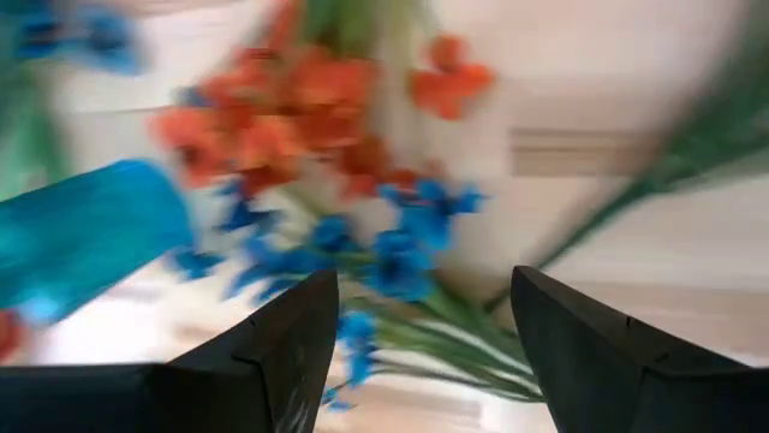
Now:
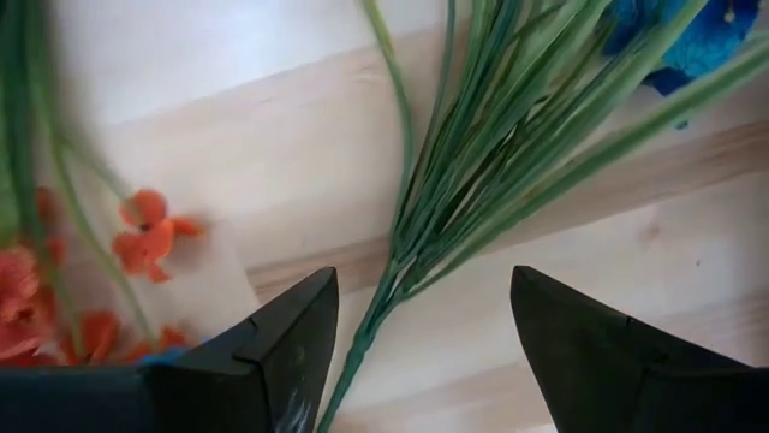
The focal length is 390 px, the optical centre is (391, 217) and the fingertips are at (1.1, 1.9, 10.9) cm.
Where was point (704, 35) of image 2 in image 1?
out of view
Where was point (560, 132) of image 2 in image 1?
out of view
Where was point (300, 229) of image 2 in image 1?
[576, 104]
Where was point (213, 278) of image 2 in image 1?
[480, 130]
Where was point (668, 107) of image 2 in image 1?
out of view
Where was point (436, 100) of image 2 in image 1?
out of view
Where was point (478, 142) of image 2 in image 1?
out of view
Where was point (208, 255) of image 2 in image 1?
[486, 107]
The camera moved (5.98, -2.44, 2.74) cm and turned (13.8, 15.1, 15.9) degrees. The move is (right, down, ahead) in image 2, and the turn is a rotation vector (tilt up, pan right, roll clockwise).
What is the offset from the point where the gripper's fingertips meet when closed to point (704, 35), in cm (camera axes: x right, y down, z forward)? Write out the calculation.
In image 1: out of view, so can't triangulate
Depth by eye ~ 12.7 cm
Right of the camera = (x - centre x) * depth / focal length = (704 - 391) * 12.7 / 390 = 10.2 cm
Down from the camera = (y - centre y) * depth / focal length = (35 - 217) * 12.7 / 390 = -5.9 cm
From the fingertips = (right, down, depth) - fingertips = (10.2, -5.9, 12.7) - (1.1, 1.9, 10.9) = (9.1, -7.8, 1.8) cm
If I closed now, would that point be between the fingertips? no
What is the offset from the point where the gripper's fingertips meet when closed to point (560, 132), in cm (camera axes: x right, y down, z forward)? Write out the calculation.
In image 1: out of view, so can't triangulate
Depth by eye ~ 13.9 cm
Right of the camera = (x - centre x) * depth / focal length = (560 - 391) * 13.9 / 390 = 6.0 cm
Down from the camera = (y - centre y) * depth / focal length = (132 - 217) * 13.9 / 390 = -3.0 cm
From the fingertips = (right, down, depth) - fingertips = (6.0, -3.0, 13.9) - (1.1, 1.9, 10.9) = (4.9, -4.9, 3.0) cm
If I closed now, would that point be between the fingertips? no
